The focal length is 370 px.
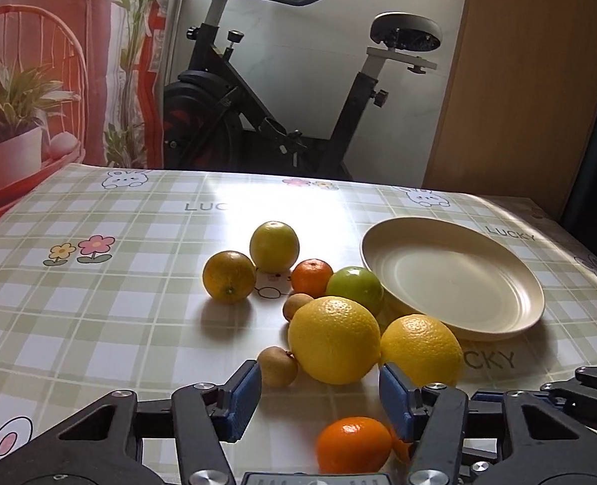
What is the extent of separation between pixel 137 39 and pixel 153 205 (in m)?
0.735

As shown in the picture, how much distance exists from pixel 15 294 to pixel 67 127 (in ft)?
1.658

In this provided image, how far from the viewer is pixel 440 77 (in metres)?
1.159

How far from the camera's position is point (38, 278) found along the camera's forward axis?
29.1 centimetres

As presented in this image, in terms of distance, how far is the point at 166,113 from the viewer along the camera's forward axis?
4.114 feet

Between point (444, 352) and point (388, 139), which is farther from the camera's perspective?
point (388, 139)

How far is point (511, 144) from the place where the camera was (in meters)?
0.634

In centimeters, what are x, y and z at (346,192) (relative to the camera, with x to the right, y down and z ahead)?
(6.7, -7.1, 52.8)

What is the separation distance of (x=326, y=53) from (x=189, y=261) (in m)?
1.183

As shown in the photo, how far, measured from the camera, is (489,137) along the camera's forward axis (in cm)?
64.8

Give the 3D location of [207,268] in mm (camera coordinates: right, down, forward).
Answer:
(-70, 19, 282)

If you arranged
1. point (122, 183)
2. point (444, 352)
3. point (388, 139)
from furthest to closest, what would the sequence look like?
point (388, 139) → point (122, 183) → point (444, 352)

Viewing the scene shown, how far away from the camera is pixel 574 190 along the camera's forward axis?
604 millimetres

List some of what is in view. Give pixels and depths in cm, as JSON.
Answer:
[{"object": "orange mandarin", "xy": [354, 444], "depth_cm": 16.1}, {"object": "empty cream plate", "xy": [457, 276], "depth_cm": 36.1}, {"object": "exercise bike", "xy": [241, 91], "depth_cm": 114.3}, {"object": "wooden panel", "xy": [522, 68], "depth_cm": 56.0}, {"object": "green fruit", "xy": [356, 288], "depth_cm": 27.3}, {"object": "small mandarin", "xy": [311, 276], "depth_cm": 30.0}]

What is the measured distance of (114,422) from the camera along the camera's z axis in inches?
2.89

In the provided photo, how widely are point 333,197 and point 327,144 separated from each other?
2.144 ft

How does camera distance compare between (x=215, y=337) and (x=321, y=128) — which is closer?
(x=215, y=337)

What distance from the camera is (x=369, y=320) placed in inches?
8.77
